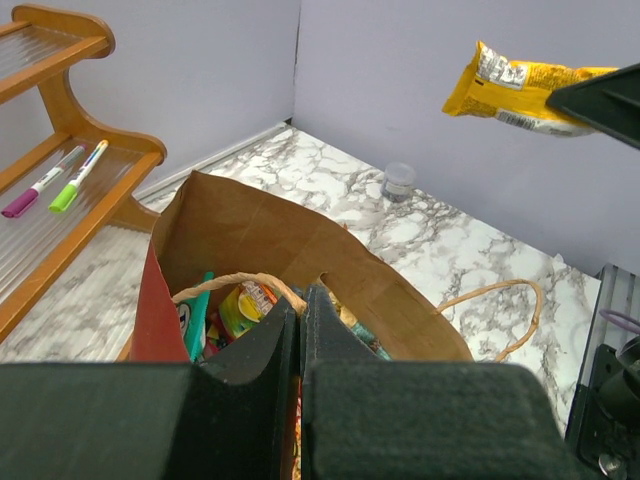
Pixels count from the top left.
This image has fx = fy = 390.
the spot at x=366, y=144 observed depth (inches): 34.8
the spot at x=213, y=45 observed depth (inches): 26.4
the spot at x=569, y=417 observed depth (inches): 19.5
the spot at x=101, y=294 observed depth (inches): 20.7
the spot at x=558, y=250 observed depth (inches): 29.4
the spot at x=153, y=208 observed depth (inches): 26.0
